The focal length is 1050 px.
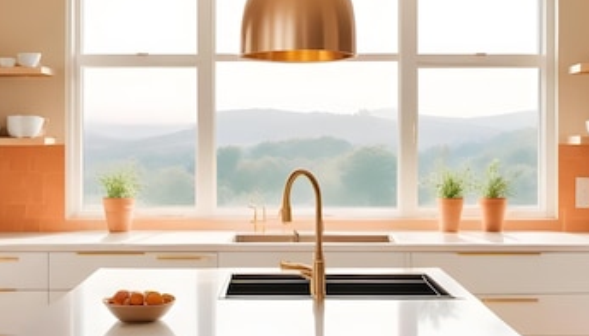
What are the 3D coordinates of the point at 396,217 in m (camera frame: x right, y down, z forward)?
(0.59, 0.29, 6.10)

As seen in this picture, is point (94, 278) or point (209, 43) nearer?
point (94, 278)

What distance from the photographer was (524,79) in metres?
6.20

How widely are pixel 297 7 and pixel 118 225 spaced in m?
3.01

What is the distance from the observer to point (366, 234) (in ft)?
19.0

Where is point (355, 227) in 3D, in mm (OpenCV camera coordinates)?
(351, 342, 6025)

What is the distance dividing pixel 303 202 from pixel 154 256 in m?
1.21

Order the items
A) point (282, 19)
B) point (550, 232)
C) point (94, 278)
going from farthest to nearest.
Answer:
1. point (550, 232)
2. point (94, 278)
3. point (282, 19)

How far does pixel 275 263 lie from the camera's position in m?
5.29

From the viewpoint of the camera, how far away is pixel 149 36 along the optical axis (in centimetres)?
614

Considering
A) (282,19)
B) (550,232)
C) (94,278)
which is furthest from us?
(550,232)

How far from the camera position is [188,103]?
614 centimetres

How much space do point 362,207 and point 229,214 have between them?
78 cm

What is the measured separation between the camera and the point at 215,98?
614cm

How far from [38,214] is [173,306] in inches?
113

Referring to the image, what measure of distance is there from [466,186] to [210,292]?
2.75 metres

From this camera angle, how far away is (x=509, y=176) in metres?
6.18

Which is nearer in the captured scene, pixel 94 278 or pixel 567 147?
pixel 94 278

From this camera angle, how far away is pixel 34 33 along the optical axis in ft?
19.5

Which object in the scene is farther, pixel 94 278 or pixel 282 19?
pixel 94 278

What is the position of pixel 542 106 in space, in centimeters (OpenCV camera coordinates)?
(144, -36, 617)

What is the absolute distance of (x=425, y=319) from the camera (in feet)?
10.0

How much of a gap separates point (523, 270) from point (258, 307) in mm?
2436
